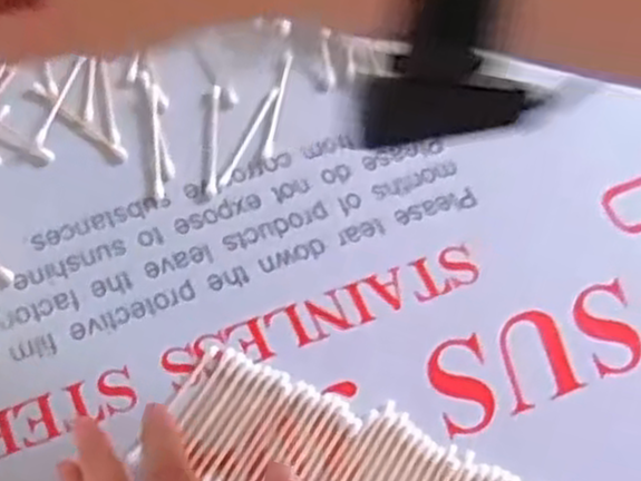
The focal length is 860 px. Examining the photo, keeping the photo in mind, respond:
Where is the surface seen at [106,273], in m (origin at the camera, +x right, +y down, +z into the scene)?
(-0.107, 0.016, 0.423)

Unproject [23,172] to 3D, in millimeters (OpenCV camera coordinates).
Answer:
(-157, -37, 449)

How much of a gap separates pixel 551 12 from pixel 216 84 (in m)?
0.213

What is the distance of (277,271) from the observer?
0.436m

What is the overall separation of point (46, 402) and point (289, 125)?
19.9 centimetres

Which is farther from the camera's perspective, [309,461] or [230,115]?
[230,115]

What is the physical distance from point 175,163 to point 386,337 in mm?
145

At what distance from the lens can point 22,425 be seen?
375 millimetres

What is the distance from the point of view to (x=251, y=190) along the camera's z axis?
0.459 meters

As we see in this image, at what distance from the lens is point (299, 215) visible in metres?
0.455

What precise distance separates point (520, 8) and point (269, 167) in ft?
0.571

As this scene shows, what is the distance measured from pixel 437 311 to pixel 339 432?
8.4 centimetres

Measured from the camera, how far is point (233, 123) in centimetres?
48.1

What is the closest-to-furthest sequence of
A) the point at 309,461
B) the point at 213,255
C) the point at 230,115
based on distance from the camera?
1. the point at 309,461
2. the point at 213,255
3. the point at 230,115

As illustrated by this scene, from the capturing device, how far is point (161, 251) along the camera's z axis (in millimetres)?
433

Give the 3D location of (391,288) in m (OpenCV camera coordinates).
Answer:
(0.034, 0.025, 0.439)

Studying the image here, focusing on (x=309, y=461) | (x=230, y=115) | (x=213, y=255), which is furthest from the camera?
(x=230, y=115)

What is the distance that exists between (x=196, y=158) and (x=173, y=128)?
23 mm

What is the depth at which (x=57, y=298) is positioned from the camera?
16.25 inches

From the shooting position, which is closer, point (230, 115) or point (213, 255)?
point (213, 255)

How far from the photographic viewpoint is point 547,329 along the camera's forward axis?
1.445 ft

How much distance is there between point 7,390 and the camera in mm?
384
